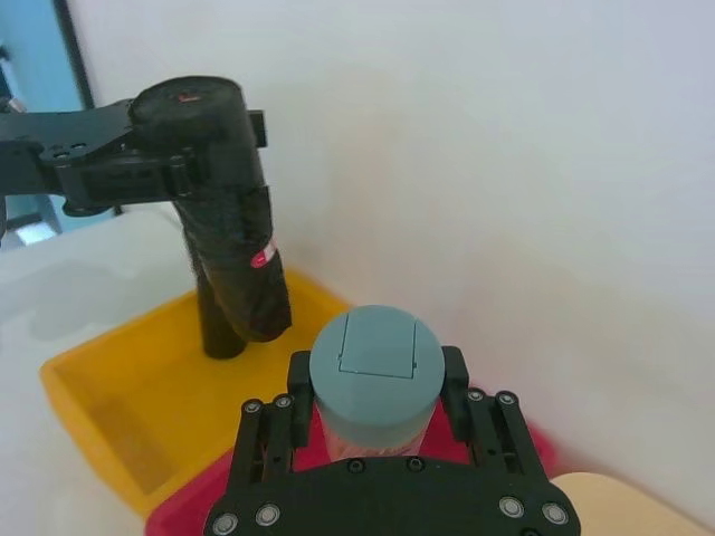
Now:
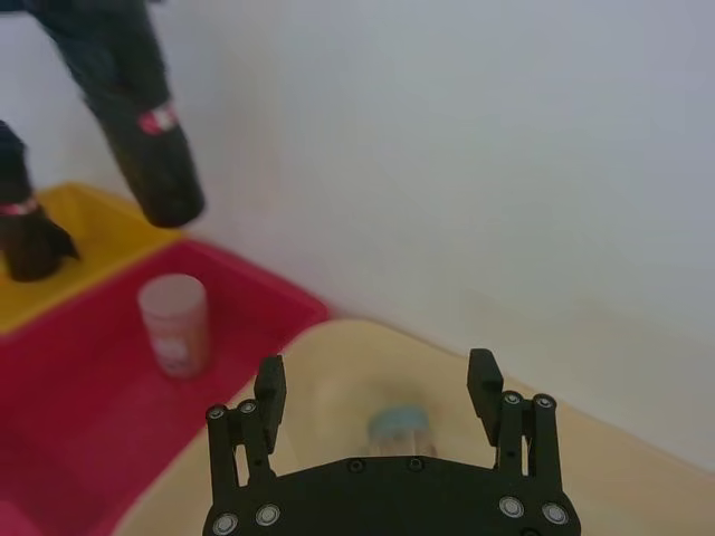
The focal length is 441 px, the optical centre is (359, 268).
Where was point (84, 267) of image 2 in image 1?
[269, 349]
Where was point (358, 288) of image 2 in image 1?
[596, 436]
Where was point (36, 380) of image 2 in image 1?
hidden
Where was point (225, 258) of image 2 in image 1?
hidden
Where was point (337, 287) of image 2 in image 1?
[567, 428]
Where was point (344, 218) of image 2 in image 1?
[599, 363]
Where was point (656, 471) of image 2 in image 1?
out of view
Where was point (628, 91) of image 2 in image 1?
out of view
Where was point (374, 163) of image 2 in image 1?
[666, 320]
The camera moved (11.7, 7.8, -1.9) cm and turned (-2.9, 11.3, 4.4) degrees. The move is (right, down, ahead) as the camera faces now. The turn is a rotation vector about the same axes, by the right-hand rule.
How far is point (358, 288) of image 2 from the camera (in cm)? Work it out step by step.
In image 1: (596, 436)
Lens distortion: small
With the camera's turn undone = (596, 436) rotated by (2.9, -11.3, -4.4) degrees = (501, 385)
Shift in x = 501 - 358 = 143 px
Pixels from centre = 501 - 359 = 142 px
Depth = (focal length · move right - pixels from centre · move ahead) / shift = (441 · 11.7 - 142 · (-1.9)) / 143 = (5159.7 - (-269.8)) / 143 = 5429.5 / 143 = 38.0 cm
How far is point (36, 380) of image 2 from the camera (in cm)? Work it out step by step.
In image 1: hidden, so can't triangulate
Depth by eye ≈ 34.6 cm
